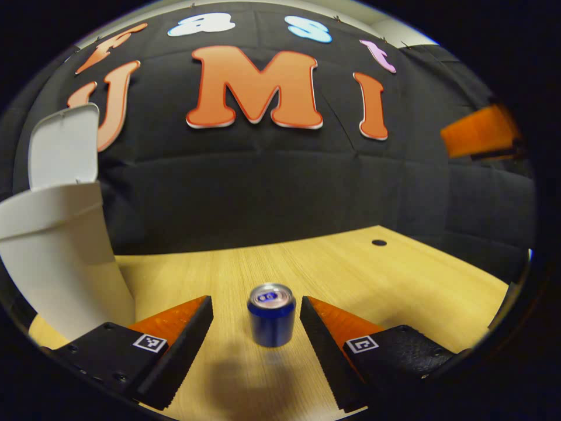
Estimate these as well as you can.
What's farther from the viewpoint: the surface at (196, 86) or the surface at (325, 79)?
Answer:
surface at (325, 79)
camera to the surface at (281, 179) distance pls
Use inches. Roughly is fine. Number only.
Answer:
21
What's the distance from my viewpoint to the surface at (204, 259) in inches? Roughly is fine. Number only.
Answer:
21
